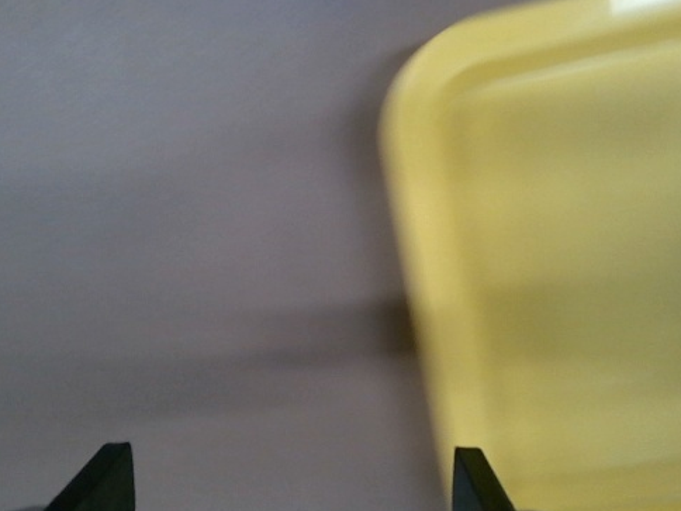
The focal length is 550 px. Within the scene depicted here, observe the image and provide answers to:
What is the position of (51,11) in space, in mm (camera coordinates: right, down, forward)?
(-114, -96, 213)

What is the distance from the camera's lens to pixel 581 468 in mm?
267

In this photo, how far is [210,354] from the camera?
25.5 cm

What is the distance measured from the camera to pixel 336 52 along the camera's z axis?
21.4 cm

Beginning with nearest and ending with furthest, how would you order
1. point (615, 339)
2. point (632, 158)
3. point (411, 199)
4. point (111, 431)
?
1. point (411, 199)
2. point (632, 158)
3. point (615, 339)
4. point (111, 431)

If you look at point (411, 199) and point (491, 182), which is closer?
point (411, 199)

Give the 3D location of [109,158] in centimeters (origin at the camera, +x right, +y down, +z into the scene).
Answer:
(-9.8, -4.1, 22.9)

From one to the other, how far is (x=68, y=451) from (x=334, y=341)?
0.499 feet

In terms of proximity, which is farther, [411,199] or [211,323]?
[211,323]

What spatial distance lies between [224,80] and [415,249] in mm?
102

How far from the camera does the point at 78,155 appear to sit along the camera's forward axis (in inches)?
9.04

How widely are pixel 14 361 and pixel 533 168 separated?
0.256m

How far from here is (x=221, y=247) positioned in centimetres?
24.0

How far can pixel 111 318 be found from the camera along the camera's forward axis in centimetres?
25.2

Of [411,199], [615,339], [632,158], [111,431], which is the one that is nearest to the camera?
[411,199]

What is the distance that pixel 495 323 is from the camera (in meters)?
0.245

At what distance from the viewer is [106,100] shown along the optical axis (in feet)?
0.730

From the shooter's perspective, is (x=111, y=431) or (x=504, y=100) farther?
(x=111, y=431)

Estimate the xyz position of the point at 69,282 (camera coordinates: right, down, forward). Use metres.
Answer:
(-0.124, 0.012, 0.247)

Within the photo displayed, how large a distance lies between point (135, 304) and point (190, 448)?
80 mm

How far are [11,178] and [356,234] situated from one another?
0.498ft

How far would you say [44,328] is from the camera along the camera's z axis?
0.255 metres

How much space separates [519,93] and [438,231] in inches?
2.55
